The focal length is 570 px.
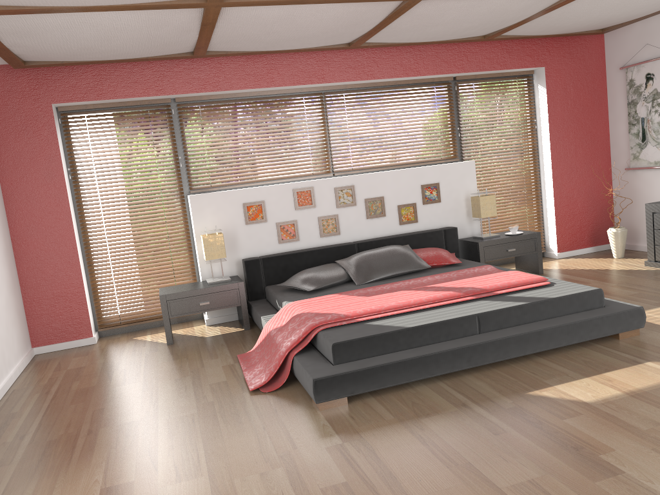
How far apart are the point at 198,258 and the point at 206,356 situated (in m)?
1.20

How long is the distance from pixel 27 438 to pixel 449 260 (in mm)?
3442

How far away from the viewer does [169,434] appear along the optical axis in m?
2.99

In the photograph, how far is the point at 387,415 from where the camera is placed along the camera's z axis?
2906 mm

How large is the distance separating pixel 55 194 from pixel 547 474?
14.4 feet

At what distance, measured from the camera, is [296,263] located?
17.3ft

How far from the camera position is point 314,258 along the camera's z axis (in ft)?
17.4

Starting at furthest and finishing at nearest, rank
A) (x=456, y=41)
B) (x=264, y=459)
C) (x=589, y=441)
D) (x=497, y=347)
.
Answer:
(x=456, y=41), (x=497, y=347), (x=264, y=459), (x=589, y=441)

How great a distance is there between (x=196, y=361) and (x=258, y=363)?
2.16 ft

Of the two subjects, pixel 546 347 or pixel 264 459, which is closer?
pixel 264 459

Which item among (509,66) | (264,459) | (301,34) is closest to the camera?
(264,459)

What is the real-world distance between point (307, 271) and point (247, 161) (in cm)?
141

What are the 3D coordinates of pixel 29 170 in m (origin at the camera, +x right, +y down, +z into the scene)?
(-2.53, -0.65, 4.82)

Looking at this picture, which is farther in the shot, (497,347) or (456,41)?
(456,41)

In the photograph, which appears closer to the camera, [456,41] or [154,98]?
[154,98]

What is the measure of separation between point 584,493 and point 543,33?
4.84m

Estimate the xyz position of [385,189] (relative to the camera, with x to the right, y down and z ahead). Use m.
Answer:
(0.54, -0.58, 5.65)

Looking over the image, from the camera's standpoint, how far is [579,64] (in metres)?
6.27

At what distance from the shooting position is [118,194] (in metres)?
5.20

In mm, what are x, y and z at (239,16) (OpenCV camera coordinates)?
(-614, -1567, 3877)

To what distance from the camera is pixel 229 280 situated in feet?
16.3

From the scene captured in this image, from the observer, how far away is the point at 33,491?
2.56 m

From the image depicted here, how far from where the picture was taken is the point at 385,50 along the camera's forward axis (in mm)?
5624
